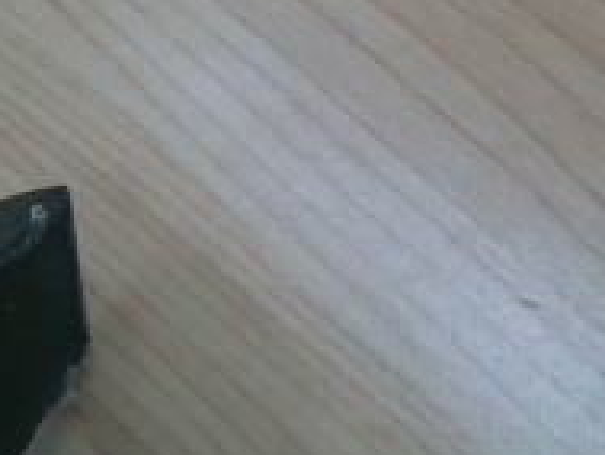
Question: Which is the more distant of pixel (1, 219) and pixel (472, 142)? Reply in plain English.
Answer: Pixel (472, 142) lies farther out.

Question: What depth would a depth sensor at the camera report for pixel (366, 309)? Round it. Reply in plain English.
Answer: That's 0.10 meters.

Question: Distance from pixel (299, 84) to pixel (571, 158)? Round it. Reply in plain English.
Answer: Somewhere around 0.05 meters.

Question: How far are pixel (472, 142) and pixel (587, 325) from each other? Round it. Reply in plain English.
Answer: Around 0.03 meters, point to point.

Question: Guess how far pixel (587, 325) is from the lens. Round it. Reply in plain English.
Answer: Its depth is about 0.10 meters.

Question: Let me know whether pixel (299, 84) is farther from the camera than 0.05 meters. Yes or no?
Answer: Yes.

